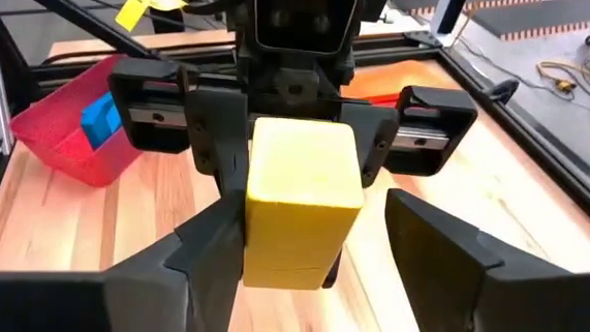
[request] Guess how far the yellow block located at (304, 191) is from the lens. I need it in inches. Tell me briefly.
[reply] The camera is separated from the yellow block located at (304, 191) by 3.4 inches.
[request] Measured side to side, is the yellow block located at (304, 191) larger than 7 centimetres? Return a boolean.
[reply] false
